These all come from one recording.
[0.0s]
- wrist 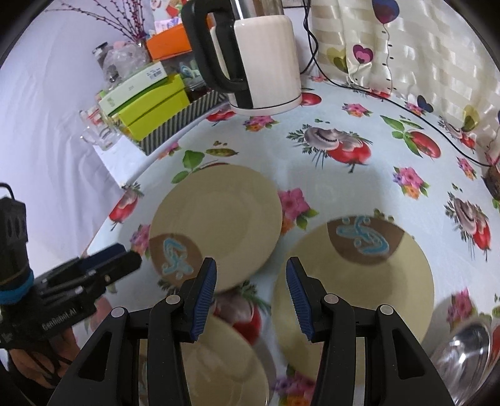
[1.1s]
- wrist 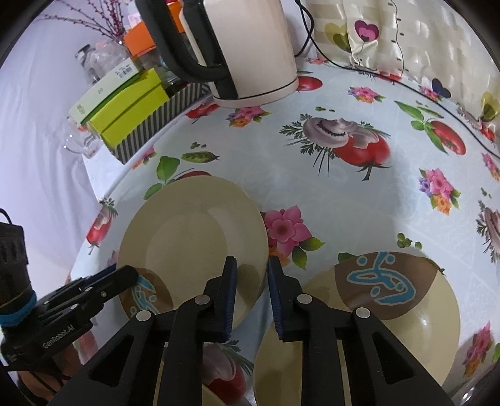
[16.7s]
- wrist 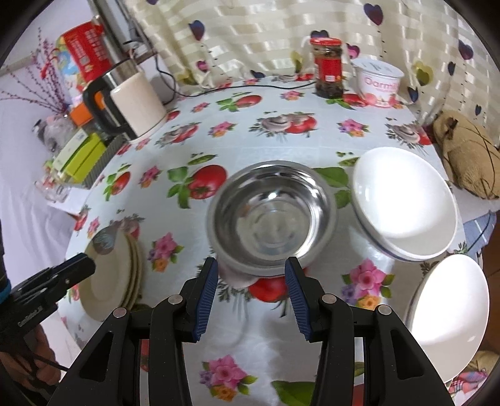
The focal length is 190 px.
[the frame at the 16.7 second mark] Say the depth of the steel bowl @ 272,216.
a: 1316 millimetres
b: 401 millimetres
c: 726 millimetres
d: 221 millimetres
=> d
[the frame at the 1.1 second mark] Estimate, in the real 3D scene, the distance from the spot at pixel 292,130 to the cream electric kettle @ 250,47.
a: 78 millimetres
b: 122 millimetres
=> b
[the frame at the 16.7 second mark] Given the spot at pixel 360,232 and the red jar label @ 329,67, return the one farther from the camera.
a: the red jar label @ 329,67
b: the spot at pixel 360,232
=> a
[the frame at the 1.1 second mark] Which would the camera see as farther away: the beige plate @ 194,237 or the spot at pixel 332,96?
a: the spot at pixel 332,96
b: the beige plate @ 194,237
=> a
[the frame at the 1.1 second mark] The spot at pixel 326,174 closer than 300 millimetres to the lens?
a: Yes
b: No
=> a
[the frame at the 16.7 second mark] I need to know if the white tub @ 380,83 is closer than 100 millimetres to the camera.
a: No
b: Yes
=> a
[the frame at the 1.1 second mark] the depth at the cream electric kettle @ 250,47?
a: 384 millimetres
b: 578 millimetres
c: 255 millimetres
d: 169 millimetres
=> d
